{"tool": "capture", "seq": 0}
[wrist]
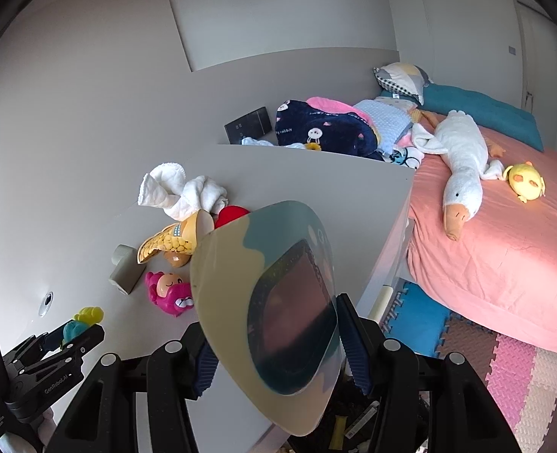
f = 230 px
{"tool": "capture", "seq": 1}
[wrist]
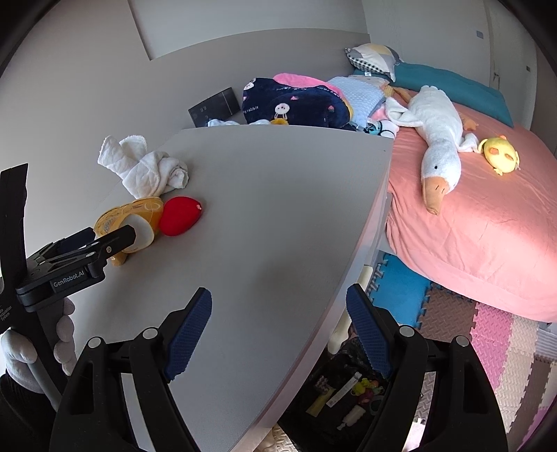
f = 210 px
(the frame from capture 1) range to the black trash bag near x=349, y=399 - 55.3 cm.
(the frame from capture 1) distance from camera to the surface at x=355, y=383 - 58.6 cm.
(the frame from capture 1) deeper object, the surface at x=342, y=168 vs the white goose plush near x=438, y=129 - The white goose plush near x=438, y=129.
